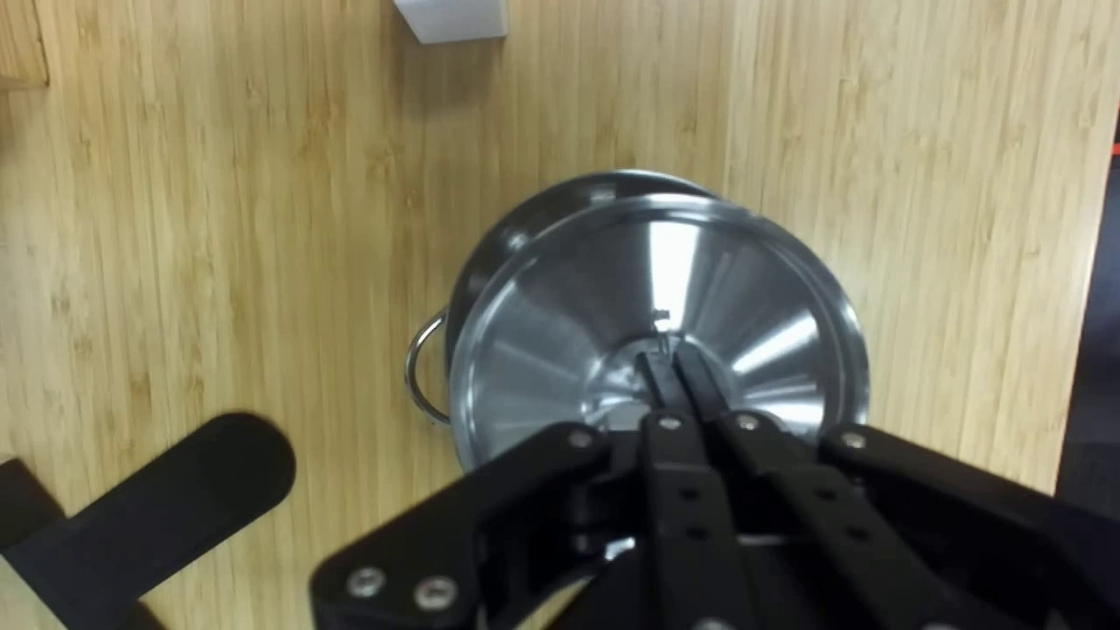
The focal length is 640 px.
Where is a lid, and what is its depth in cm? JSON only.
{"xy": [662, 269], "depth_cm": 17.4}
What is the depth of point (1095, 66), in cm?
25.0
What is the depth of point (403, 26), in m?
0.25
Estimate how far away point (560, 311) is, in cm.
17.7
